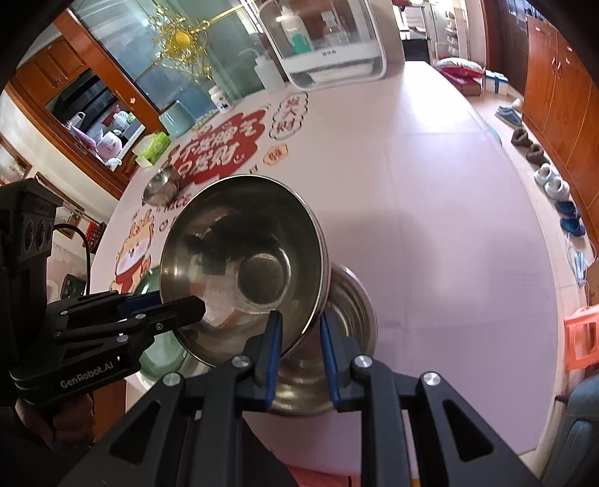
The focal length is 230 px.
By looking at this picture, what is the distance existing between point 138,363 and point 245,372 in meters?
0.065

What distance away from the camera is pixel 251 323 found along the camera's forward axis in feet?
0.544

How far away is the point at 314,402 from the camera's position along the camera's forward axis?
150 mm

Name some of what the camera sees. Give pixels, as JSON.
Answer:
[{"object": "small steel bowl", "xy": [161, 185]}]

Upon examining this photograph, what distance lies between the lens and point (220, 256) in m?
0.176

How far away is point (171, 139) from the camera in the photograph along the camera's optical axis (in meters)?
0.713

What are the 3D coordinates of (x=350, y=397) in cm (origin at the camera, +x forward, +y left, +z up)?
(6.6, -1.7, -4.7)

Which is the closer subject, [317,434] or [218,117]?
[317,434]

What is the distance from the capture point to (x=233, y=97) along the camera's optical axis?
26.15 inches

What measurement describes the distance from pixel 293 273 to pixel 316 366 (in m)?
0.075

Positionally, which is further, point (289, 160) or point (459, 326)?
point (289, 160)

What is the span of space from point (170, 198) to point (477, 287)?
57.2 cm

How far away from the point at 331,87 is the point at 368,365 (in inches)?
24.02

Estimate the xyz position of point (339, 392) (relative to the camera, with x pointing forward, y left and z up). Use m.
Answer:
(0.068, -0.013, -0.046)

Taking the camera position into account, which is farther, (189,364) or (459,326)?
(189,364)

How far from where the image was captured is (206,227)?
0.541 ft

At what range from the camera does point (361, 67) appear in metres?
0.388

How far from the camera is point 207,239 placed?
169mm
